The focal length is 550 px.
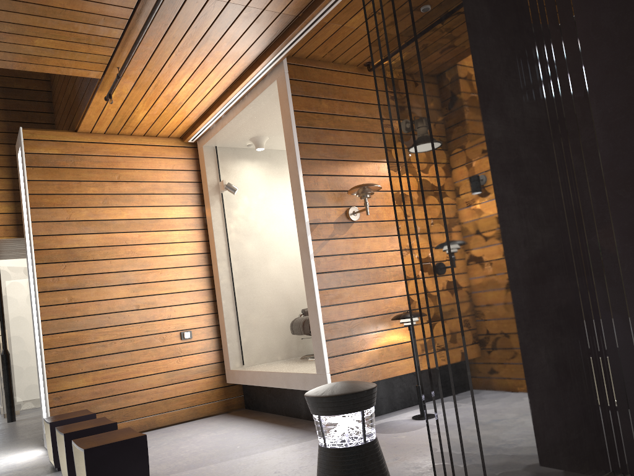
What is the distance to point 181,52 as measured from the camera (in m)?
4.22

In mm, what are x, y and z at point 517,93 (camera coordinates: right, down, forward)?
(745, -638, 2034)

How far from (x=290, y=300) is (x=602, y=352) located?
4.48 metres

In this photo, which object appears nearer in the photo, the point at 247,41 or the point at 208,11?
the point at 208,11

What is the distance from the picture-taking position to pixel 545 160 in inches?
81.4

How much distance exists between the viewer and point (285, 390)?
17.2ft

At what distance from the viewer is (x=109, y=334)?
540 cm

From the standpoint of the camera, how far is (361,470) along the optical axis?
6.17 ft

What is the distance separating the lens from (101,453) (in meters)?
3.05

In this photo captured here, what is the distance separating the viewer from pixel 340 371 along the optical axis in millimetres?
4349

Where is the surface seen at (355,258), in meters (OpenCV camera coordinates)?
(0.32, -0.06, 4.58)

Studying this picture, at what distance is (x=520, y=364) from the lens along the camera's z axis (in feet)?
6.00

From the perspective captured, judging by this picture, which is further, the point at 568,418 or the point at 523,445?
the point at 568,418

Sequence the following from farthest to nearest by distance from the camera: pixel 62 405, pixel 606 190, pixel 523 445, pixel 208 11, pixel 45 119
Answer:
pixel 45 119 → pixel 62 405 → pixel 208 11 → pixel 606 190 → pixel 523 445

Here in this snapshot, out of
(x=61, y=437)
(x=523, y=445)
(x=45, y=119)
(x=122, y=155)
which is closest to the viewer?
(x=523, y=445)

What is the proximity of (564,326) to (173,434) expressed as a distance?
4.11m

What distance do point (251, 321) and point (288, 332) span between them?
0.48m

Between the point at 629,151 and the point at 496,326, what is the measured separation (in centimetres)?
120

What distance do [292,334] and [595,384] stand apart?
4469mm

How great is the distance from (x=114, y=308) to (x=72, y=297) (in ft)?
1.33

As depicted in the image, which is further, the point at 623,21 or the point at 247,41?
the point at 247,41

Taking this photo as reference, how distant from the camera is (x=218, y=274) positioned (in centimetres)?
592

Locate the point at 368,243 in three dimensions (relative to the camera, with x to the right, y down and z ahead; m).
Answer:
(0.44, -0.19, 4.68)
